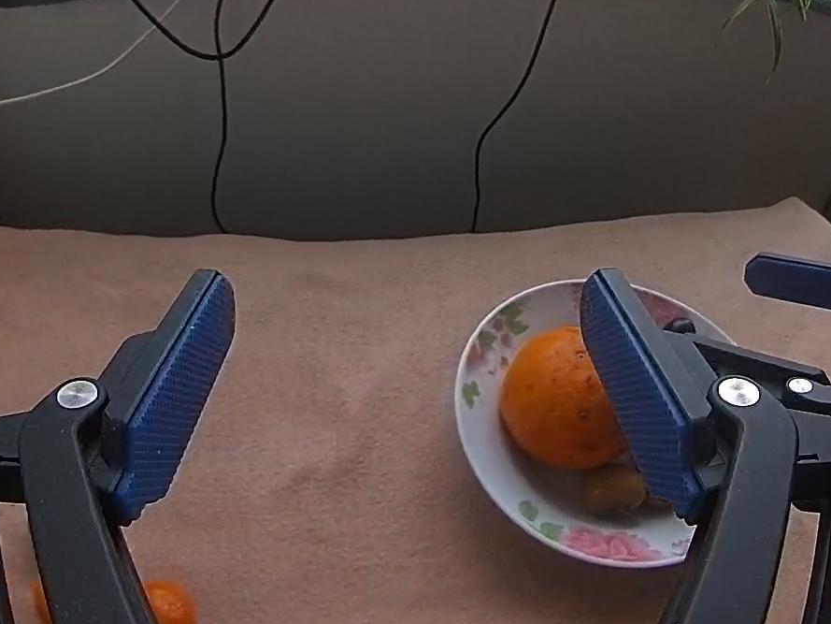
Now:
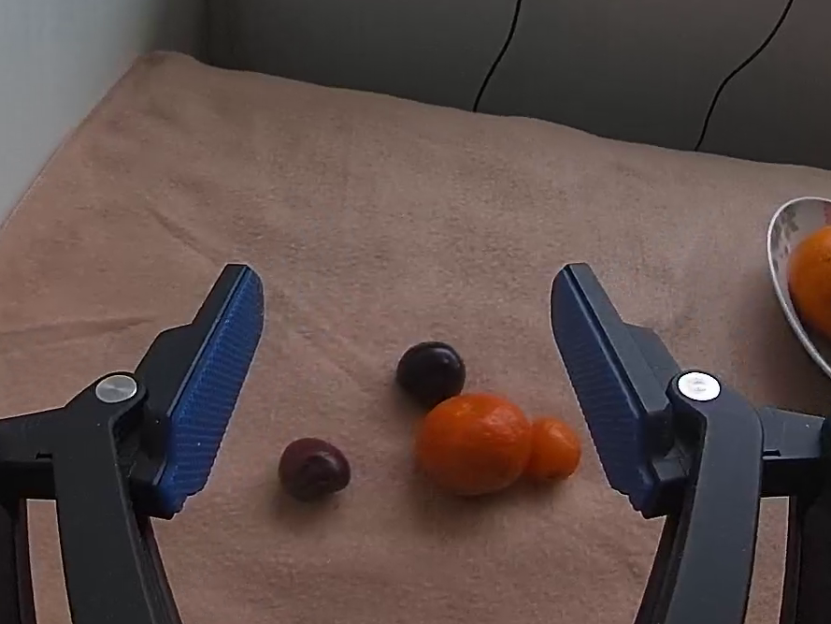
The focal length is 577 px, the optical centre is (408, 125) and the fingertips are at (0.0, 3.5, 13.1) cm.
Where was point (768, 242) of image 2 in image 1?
[465, 361]
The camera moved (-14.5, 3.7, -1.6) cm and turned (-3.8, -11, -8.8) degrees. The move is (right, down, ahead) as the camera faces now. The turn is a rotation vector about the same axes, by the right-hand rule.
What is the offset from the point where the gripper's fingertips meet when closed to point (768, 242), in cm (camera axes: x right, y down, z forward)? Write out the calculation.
In image 1: (465, 361)
Lens distortion: too large to triangulate
Depth ≈ 27.4 cm
Right of the camera ≈ 20.3 cm
Down from the camera ≈ 6.6 cm
From the fingertips = (right, down, depth) - fingertips = (20.3, 6.6, 27.4) - (0.0, 3.5, 13.1) = (20.3, 3.1, 14.3) cm
Would closing now pinch that exact spot? no
